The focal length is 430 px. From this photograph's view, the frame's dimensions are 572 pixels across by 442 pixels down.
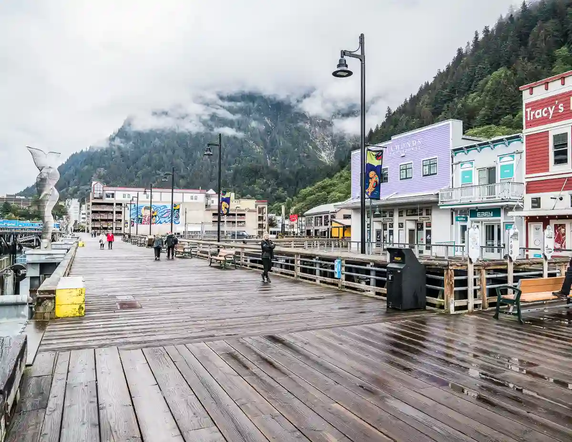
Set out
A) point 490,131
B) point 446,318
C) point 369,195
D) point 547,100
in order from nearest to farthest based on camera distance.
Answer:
point 446,318 → point 369,195 → point 547,100 → point 490,131

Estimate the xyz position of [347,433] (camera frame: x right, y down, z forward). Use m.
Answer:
(0.47, 1.62, 3.31)

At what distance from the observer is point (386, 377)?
15.0 feet

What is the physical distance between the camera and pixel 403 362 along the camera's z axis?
5.07 metres

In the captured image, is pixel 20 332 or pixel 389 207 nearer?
pixel 20 332

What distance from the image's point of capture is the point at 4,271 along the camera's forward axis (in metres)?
26.3

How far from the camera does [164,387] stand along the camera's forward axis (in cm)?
421

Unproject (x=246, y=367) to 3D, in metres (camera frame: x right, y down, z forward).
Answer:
(-0.44, 1.64, 4.86)

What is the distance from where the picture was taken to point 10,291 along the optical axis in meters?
24.3

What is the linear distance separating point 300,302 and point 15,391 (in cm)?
635

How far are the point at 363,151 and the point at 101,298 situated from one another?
896 cm

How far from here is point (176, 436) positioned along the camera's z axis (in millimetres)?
3225

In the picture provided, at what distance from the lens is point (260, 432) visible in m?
3.32

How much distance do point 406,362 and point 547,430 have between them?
1832 mm

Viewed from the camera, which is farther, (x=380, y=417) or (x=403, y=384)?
(x=403, y=384)

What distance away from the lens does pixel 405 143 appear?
32625 millimetres

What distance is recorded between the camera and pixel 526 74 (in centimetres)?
7056

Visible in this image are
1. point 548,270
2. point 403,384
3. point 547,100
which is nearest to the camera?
point 403,384

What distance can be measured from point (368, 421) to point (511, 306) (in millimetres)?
5383

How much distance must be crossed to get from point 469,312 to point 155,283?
8.78 meters

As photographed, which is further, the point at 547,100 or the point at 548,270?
the point at 547,100

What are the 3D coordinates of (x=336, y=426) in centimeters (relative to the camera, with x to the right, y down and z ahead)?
(40, 162, 342)

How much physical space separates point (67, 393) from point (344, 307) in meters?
5.74
